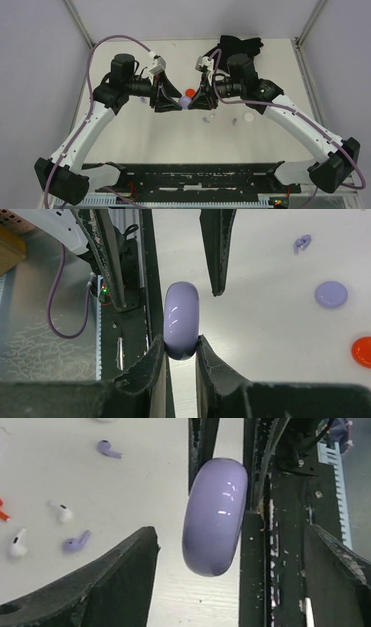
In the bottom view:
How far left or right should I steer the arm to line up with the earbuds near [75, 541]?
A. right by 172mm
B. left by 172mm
B
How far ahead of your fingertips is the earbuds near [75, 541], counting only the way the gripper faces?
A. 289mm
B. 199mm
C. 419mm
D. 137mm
D
